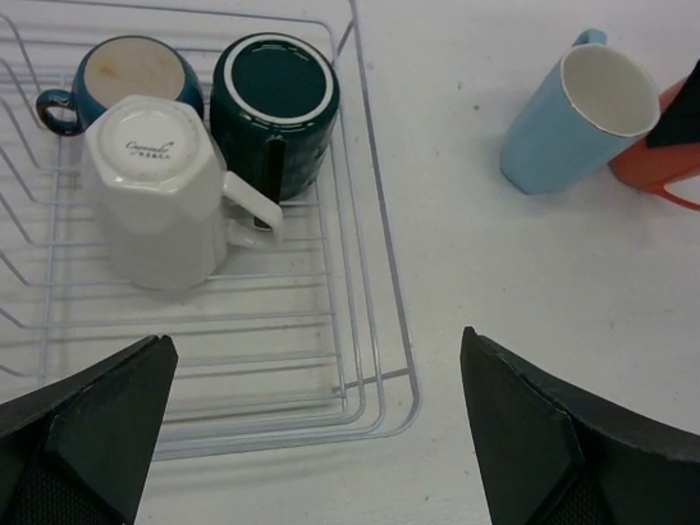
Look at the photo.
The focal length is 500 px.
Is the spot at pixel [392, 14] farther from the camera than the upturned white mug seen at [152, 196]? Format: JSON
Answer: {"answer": true}
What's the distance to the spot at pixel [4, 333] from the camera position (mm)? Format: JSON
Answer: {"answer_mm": 325}
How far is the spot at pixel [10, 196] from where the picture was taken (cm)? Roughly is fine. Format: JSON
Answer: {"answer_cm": 36}
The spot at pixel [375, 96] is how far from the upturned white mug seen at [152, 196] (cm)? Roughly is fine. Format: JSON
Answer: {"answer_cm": 28}
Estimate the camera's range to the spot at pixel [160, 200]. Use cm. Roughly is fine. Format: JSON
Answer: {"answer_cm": 24}
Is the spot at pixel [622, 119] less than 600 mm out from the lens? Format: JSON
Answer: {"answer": true}
